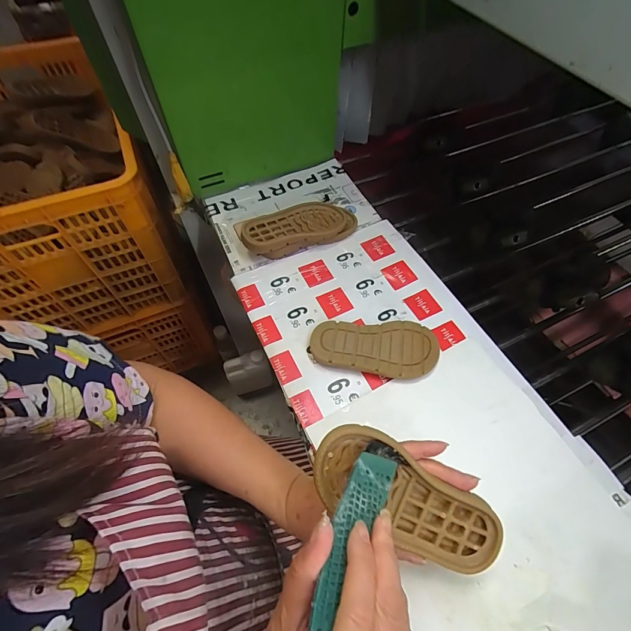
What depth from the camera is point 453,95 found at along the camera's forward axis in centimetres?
72.5

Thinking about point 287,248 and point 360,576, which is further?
point 287,248

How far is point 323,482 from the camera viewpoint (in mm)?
249

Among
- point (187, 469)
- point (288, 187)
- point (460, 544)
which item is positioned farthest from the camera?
point (288, 187)

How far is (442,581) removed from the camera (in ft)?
0.999

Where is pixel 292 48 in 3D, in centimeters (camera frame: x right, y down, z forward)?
(-2.5, -28.6, 36.7)

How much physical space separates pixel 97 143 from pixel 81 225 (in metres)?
0.399

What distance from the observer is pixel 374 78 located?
54.8cm

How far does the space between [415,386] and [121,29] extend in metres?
0.532

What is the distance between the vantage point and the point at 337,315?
1.485 ft

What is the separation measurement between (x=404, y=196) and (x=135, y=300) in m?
0.687

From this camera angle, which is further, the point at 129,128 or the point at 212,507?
the point at 129,128

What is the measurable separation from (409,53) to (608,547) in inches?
26.29

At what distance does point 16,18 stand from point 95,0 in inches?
95.99

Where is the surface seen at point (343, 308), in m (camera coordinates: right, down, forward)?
(0.038, -0.009, 0.458)

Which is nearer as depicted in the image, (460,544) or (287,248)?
(460,544)

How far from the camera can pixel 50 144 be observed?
0.847 m

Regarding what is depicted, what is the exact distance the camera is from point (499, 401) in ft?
1.277

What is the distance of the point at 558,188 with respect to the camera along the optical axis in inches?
26.08

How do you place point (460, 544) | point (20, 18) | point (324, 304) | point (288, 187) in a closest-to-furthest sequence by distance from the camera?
point (460, 544), point (324, 304), point (288, 187), point (20, 18)

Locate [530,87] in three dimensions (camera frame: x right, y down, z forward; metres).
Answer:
(0.497, -0.528, 0.791)

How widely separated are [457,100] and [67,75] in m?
1.073

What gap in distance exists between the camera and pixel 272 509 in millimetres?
298
